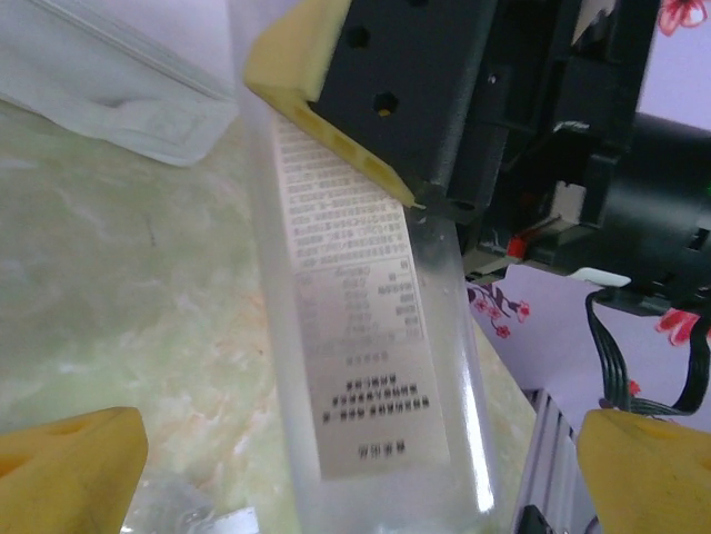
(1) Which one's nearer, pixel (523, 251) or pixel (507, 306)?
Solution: Pixel (523, 251).
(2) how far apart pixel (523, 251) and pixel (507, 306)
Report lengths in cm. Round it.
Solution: 55 cm.
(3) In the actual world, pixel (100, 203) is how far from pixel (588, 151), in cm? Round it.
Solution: 29 cm.
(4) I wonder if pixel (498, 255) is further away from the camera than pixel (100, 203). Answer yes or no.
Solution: No.
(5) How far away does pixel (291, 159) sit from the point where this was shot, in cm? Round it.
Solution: 12 cm.
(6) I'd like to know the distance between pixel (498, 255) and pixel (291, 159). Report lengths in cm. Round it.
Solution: 6 cm.
